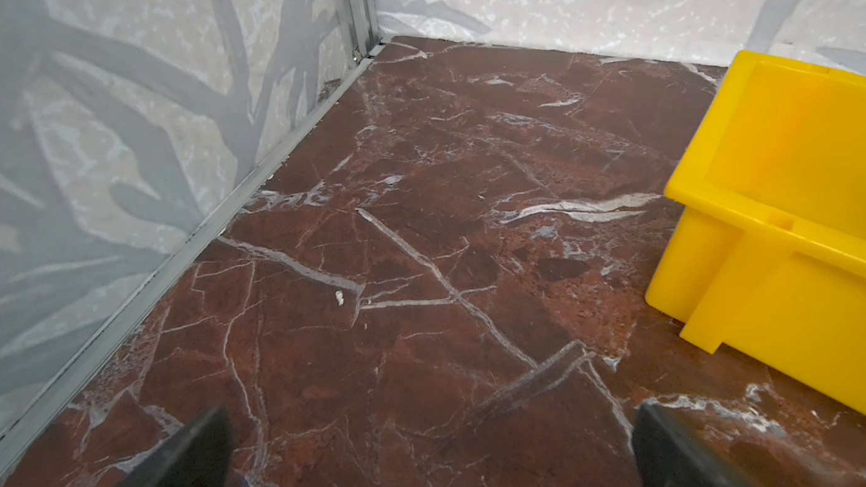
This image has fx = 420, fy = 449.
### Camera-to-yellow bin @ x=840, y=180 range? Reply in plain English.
The yellow bin is at a depth of 21.0cm.

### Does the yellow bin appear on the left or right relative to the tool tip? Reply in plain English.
Relative to the end effector, the yellow bin falls on the right.

